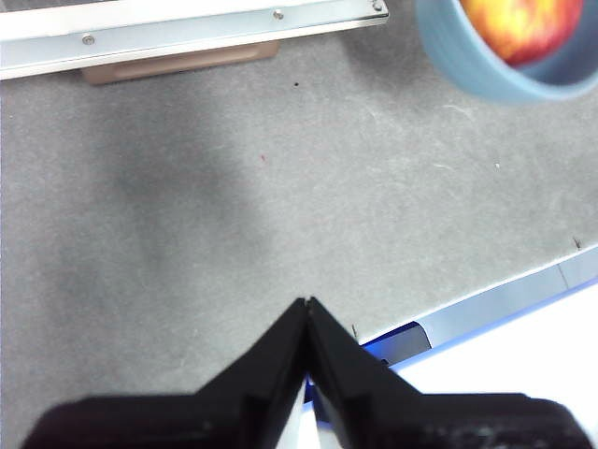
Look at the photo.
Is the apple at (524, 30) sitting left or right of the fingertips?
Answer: Right.
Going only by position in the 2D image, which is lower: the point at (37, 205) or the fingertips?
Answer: The fingertips.
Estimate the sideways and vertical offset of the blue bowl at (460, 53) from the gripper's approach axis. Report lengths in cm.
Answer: Right: 9.1 cm, then up: 7.8 cm.
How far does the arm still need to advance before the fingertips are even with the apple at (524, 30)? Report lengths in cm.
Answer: 18.1 cm.
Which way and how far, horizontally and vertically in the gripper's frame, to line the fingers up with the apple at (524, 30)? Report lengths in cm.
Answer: Right: 13.8 cm, then up: 9.3 cm.
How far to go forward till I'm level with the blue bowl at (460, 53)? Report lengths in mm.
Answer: 157 mm.
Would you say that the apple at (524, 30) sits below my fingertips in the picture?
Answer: No.
